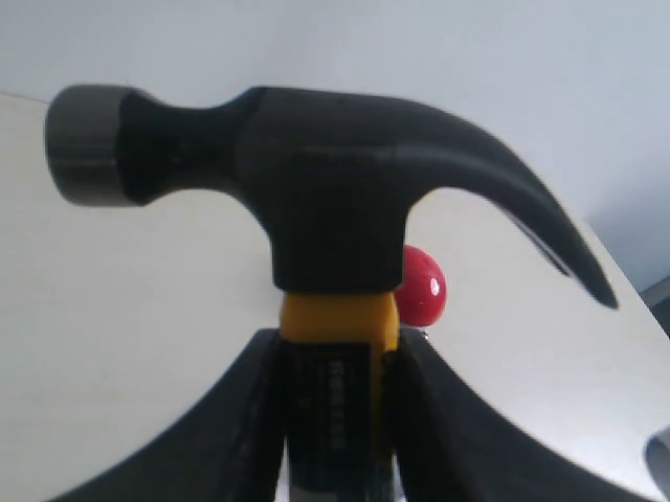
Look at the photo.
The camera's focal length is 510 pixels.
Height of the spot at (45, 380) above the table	0.0 cm
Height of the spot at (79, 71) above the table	4.0 cm
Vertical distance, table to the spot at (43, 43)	5.9 cm
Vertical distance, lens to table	34.6 cm
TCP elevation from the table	25.4 cm
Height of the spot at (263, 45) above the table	12.4 cm
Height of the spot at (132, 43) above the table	8.5 cm
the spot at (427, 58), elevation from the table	17.3 cm
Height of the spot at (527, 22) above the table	24.9 cm
